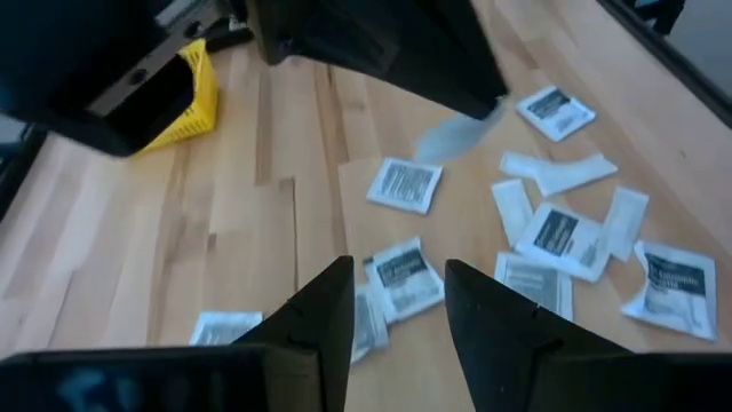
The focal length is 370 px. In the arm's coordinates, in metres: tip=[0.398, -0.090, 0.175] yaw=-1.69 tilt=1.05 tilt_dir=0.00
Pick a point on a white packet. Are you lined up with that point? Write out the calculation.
White packet: pixel (675, 303)
Where the gripper would land if it went straight down: (436, 400)
Offset right in the image ≈ 0.155 m
Offset up in the image ≈ 0.046 m
Image right, in the arm's axes = (cos(yaw), sin(yaw)) = (cos(-1.69), sin(-1.69)) = (-0.119, -0.993)
Image up, in the arm's axes = (-sin(yaw), cos(yaw)) = (0.993, -0.119)
Move = offset right × image right + offset up × image up = 0.155 × (-0.119, -0.993) + 0.046 × (0.993, -0.119) = (0.027, -0.159) m
New position = tip + move = (0.398, -0.090) + (0.027, -0.159) = (0.425, -0.249) m
Distance to move = √(0.027² + (-0.159)²) = 0.161 m
Lined up (within 0.02 m)? 0.161 ≥ 0.02, so no
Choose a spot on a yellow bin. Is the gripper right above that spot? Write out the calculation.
Yellow bin: pixel (195, 124)
Where the gripper would land if it went straight down: (436, 400)
Offset right in the image ≈ -0.238 m
Offset up in the image ≈ 0.285 m
Image right, in the arm's axes = (cos(yaw), sin(yaw)) = (cos(-1.69), sin(-1.69)) = (-0.119, -0.993)
Image up, in the arm's axes = (-sin(yaw), cos(yaw)) = (0.993, -0.119)
Move = offset right × image right + offset up × image up = -0.238 × (-0.119, -0.993) + 0.285 × (0.993, -0.119) = (0.311, 0.202) m
New position = tip + move = (0.398, -0.090) + (0.311, 0.202) = (0.709, 0.112) m
Distance to move = √(0.311² + 0.202²) = 0.371 m
Lined up (within 0.02 m)? 0.371 ≥ 0.02, so no
